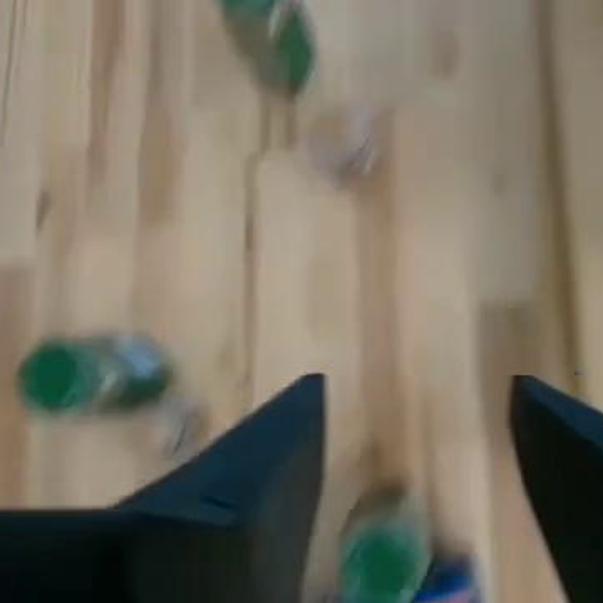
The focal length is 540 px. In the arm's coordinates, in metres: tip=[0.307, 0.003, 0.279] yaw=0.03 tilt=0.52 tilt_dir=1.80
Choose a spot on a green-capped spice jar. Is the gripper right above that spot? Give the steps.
Green-capped spice jar: pixel (101, 374)
Where the gripper would land: (429, 388)
Offset right in the picture: about -0.196 m
Offset up in the picture: about 0.008 m
Picture right, in the arm's axes = (cos(yaw), sin(yaw)) = (cos(0.03), sin(0.03)) = (1.000, 0.030)
Picture up, in the arm's axes = (-sin(yaw), cos(yaw)) = (-0.030, 1.000)
Move = offset right * picture right + offset up * picture up = -0.196 * (1.000, 0.030) + 0.008 * (-0.030, 1.000) = (-0.196, 0.002) m
Target = tip + move = (0.307, 0.003) + (-0.196, 0.002) = (0.111, 0.005) m
Distance to move = sqrt((-0.196)^2 + 0.002^2) = 0.196 m
Lined up (within 0.02 m)? 0.196 >= 0.02, so no
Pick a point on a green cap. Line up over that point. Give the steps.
Green cap: pixel (56, 374)
Where the gripper would land: (429, 388)
Offset right in the picture: about -0.215 m
Offset up in the picture: about 0.007 m
Picture right, in the arm's axes = (cos(yaw), sin(yaw)) = (cos(0.03), sin(0.03)) = (1.000, 0.030)
Picture up, in the arm's axes = (-sin(yaw), cos(yaw)) = (-0.030, 1.000)
Move = offset right * picture right + offset up * picture up = -0.215 * (1.000, 0.030) + 0.007 * (-0.030, 1.000) = (-0.215, 0.001) m
Target = tip + move = (0.307, 0.003) + (-0.215, 0.001) = (0.092, 0.004) m
Distance to move = sqrt((-0.215)^2 + 0.001^2) = 0.215 m
Lined up to begin with (within 0.02 m)? 0.215 >= 0.02, so no
